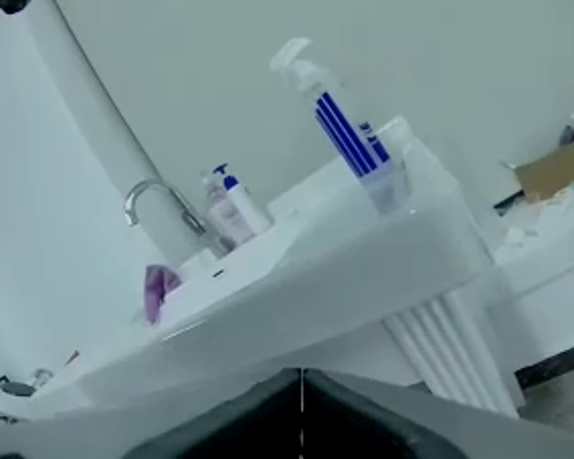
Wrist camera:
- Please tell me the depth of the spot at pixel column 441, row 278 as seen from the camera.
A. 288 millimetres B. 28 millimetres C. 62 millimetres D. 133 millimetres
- D
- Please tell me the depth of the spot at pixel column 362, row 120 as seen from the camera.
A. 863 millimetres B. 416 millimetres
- B
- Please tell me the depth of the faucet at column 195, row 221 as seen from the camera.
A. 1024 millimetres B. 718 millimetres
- B
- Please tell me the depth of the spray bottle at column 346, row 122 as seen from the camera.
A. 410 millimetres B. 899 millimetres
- A
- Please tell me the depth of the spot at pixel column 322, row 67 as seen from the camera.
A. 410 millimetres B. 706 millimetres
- A
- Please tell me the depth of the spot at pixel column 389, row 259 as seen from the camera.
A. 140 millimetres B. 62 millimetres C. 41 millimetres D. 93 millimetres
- A
